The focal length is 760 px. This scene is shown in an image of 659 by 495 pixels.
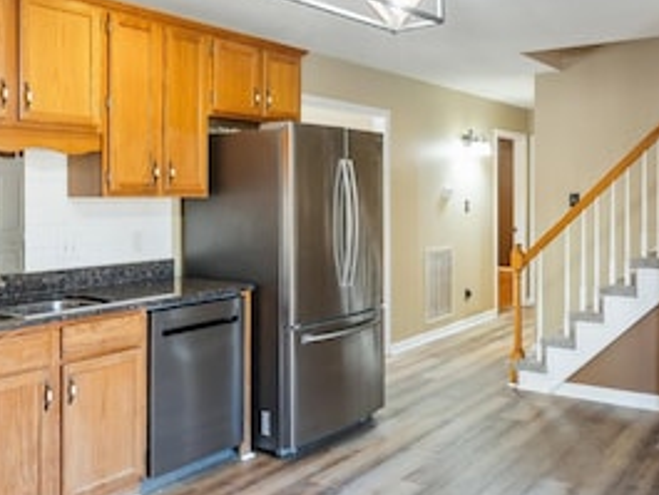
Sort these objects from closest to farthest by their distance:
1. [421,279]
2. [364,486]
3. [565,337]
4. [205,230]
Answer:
[364,486]
[205,230]
[565,337]
[421,279]

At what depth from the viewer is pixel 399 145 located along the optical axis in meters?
6.16

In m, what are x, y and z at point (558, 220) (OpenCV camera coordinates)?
(1.67, -0.21, 5.53)

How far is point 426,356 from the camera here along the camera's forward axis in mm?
6173

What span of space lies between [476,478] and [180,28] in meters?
2.67

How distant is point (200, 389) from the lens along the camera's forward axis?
3724mm

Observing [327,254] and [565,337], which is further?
[565,337]

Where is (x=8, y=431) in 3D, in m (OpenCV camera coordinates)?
(-1.22, 0.70, 2.99)

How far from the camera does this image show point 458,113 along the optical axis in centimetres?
701

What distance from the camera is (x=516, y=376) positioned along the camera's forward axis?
207 inches

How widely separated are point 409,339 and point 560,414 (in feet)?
6.09

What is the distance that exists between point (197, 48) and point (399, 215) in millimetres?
2708

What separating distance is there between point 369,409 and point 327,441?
1.15ft

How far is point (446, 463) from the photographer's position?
153 inches

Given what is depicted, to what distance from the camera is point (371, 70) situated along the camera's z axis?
18.9 feet

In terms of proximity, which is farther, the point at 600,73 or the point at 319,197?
the point at 600,73

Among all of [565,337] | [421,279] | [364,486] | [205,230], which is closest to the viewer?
[364,486]

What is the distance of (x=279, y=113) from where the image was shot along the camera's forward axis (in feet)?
15.0

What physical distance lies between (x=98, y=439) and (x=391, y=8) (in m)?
2.19

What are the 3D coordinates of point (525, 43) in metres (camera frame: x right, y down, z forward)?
(1.25, -1.30, 4.75)

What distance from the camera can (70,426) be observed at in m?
3.20

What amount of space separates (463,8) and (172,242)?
6.68ft
